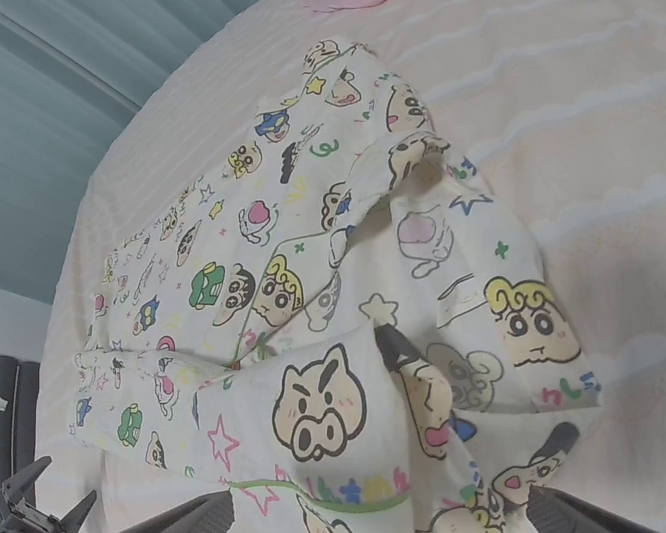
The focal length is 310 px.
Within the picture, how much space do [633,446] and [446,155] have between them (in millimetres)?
172

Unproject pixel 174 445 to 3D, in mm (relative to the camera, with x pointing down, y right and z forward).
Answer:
(139, -136, 218)

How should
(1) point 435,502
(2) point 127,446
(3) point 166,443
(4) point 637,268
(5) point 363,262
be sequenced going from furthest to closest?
(2) point 127,446, (3) point 166,443, (5) point 363,262, (4) point 637,268, (1) point 435,502

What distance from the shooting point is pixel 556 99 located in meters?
0.175

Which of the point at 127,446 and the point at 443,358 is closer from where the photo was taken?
the point at 443,358

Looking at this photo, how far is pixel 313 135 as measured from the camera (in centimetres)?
25.4

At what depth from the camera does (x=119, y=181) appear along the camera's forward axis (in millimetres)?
779

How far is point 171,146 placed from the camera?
58.5 centimetres

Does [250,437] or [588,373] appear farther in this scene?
[250,437]

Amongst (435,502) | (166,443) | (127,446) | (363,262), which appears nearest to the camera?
(435,502)

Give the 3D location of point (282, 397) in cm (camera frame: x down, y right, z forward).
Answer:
(5.4, -2.2, 12.3)

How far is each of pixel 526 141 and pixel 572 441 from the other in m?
0.174

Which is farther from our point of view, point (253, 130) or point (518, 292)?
point (253, 130)

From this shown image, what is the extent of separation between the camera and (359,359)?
10.4 cm

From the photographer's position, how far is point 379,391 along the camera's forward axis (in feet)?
0.312

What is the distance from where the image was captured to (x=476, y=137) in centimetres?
19.7

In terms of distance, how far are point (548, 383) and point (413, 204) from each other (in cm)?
11.7

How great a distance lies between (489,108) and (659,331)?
17.9 centimetres

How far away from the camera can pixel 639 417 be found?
0.283 ft

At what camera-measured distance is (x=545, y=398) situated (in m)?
0.104

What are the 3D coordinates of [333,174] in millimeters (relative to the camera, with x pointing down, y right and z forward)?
(-69, 0, 238)

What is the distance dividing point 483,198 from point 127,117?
1685mm

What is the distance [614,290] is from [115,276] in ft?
1.942
